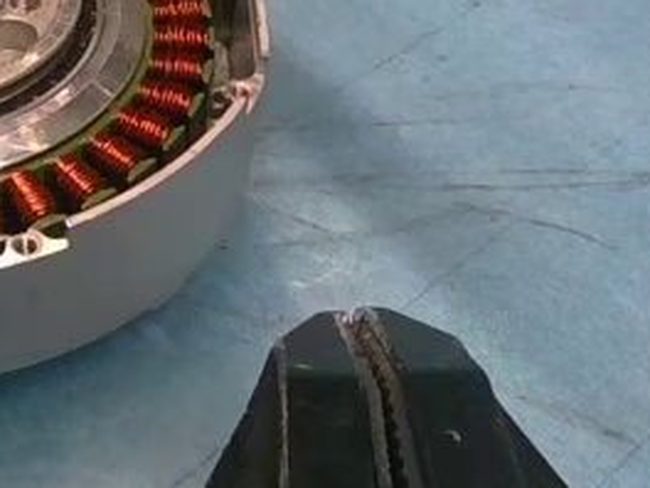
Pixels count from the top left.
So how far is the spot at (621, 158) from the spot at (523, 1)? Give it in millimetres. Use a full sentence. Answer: The Euclidean distance from the spot at (621, 158) to the spot at (523, 1) measures 41 millimetres.
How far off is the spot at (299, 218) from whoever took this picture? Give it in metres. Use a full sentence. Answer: The spot at (299, 218) sits 0.148 metres from the camera.
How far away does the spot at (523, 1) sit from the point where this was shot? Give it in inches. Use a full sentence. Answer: Measured from the camera, the spot at (523, 1) is 7.5 inches away.
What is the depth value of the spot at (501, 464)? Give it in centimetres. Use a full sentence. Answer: From the lens, the spot at (501, 464) is about 7.3 centimetres away.
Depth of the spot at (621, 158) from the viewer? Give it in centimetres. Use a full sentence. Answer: Measured from the camera, the spot at (621, 158) is 16.7 centimetres away.
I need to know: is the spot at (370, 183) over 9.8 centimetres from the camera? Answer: Yes
